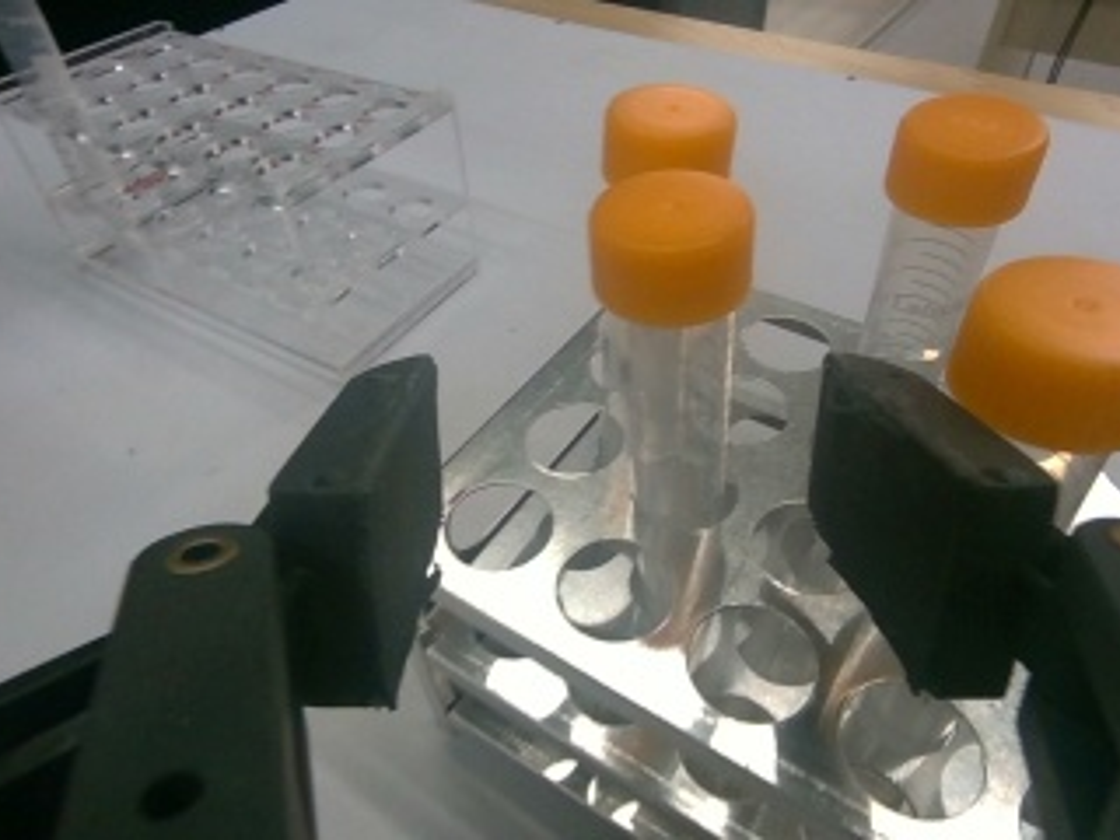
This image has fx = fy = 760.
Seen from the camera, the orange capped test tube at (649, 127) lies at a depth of 11.5cm.
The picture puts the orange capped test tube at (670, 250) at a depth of 8.9cm.
